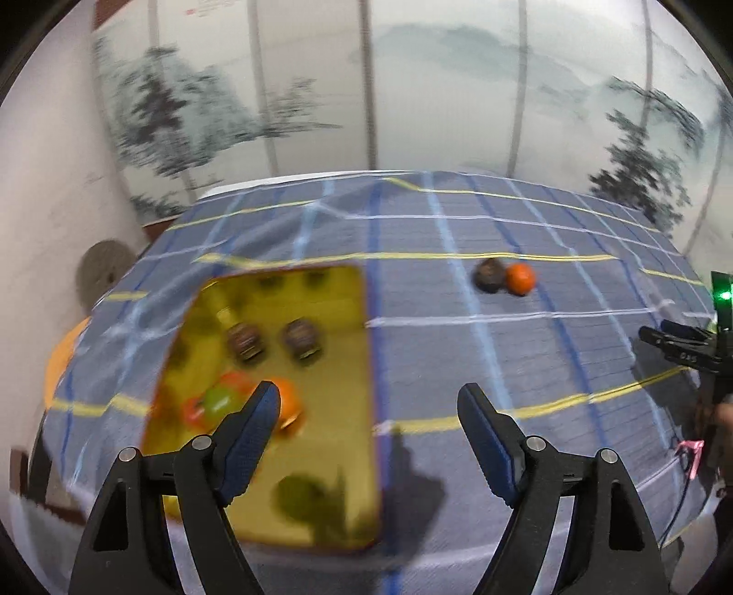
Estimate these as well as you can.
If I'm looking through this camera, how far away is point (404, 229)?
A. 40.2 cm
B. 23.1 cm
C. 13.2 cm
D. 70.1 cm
A

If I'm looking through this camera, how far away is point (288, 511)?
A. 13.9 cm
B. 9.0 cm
A

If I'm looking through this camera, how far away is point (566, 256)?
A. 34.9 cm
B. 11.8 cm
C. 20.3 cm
A

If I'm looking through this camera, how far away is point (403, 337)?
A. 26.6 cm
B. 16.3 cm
A

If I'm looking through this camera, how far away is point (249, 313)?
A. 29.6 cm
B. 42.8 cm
A

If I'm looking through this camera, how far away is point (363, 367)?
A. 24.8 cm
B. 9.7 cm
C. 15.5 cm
A

